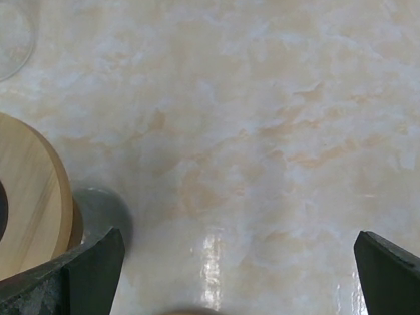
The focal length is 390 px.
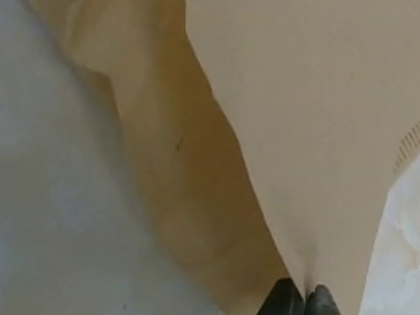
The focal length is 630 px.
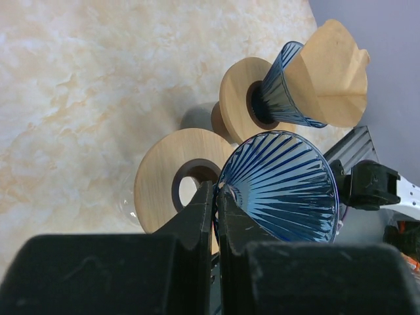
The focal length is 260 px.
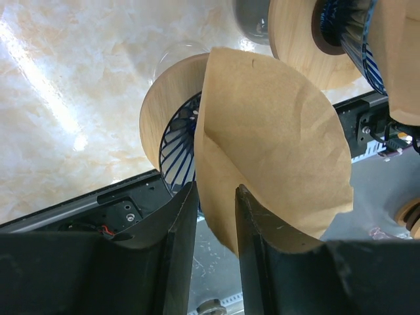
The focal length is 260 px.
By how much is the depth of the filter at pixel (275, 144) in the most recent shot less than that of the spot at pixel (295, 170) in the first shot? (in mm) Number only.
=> 172
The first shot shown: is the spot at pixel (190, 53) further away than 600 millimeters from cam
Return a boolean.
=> False
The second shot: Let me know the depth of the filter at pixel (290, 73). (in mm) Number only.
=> 165
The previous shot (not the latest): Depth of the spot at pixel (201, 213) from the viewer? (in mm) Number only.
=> 97
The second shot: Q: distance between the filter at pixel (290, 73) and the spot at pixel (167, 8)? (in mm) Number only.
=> 36
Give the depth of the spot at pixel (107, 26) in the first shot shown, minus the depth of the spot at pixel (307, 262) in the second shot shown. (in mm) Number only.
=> 232
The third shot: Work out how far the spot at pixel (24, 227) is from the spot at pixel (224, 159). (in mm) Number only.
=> 228
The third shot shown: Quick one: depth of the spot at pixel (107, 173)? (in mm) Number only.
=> 332
